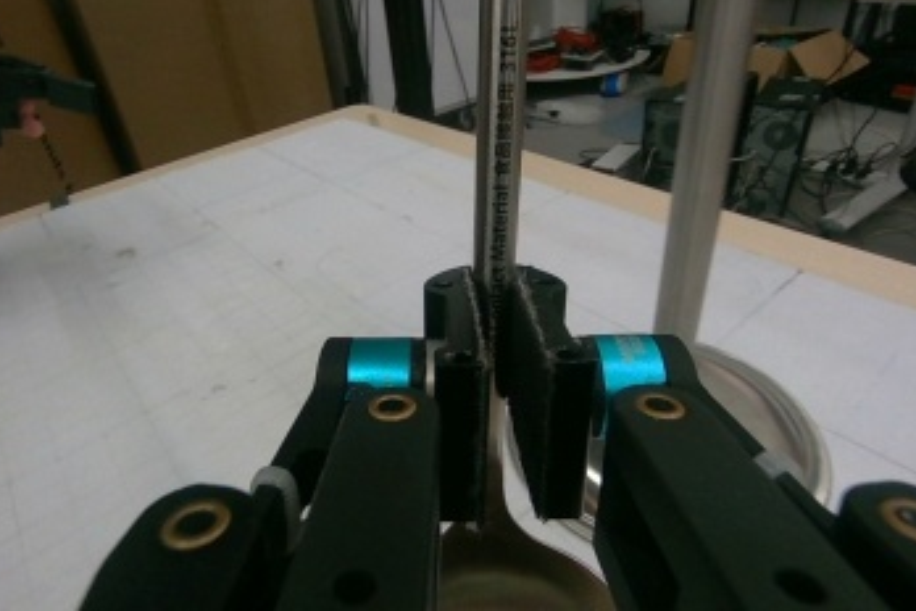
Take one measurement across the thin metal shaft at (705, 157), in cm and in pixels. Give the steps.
Actual span ≈ 1.8 cm
Edges: (676, 152), (730, 162)
Span in pixels = √((730 - 676)² + (162 - 152)²) = 55 px
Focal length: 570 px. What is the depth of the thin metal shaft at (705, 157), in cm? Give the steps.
Distance = focal length × actual span / span in pixels = 570 × 1.8 / 55 = 18.7 cm
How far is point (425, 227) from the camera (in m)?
0.49
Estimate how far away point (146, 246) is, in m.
0.52
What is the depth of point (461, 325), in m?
0.09
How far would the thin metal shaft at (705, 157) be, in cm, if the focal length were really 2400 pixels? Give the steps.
Distance = focal length × actual span / span in pixels = 2400 × 1.8 / 55 = 78.5 cm
